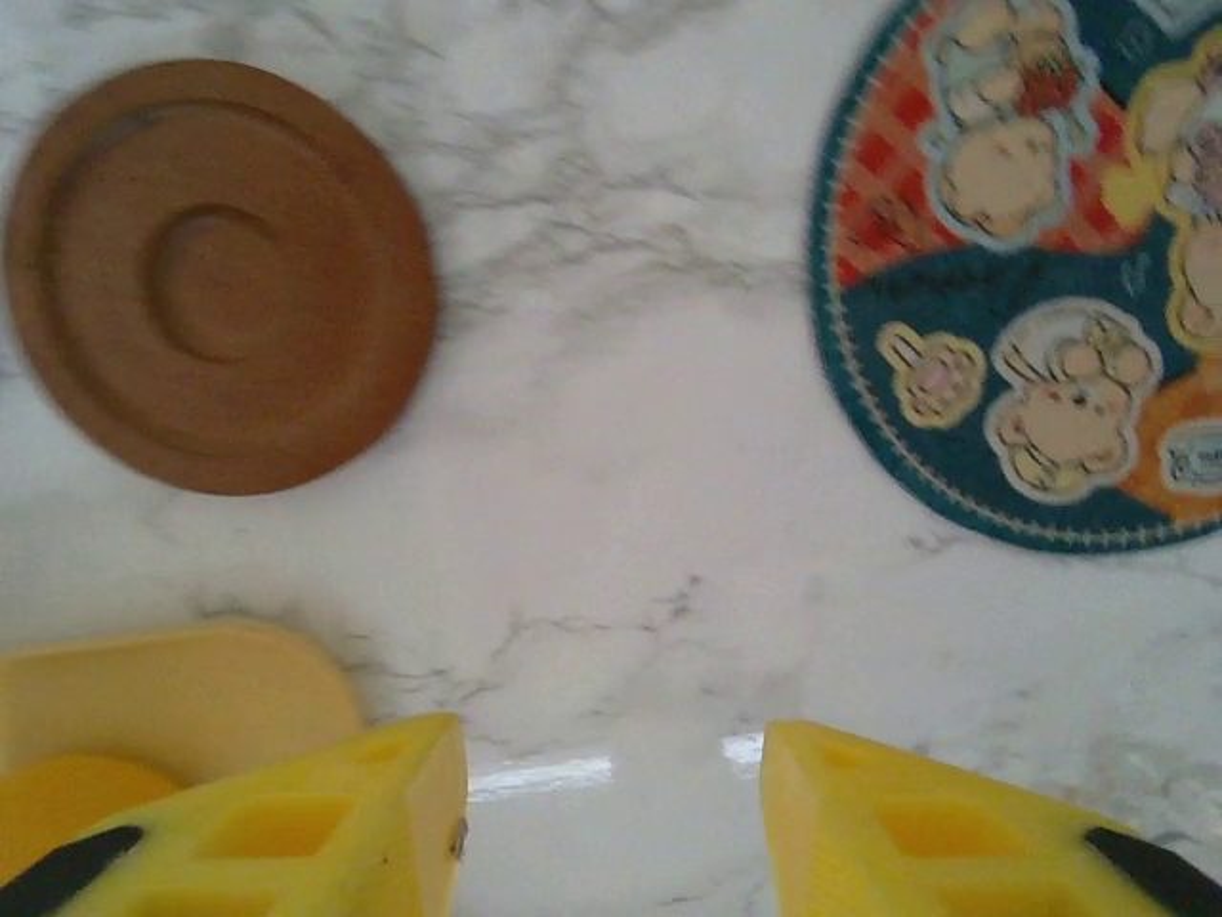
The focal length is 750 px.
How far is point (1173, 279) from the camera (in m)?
0.206
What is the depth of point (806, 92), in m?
0.196
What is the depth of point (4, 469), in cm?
20.9
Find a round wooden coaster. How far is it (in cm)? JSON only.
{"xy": [222, 291], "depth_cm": 19.5}
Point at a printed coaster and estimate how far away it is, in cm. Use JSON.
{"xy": [1016, 220], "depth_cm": 20.2}
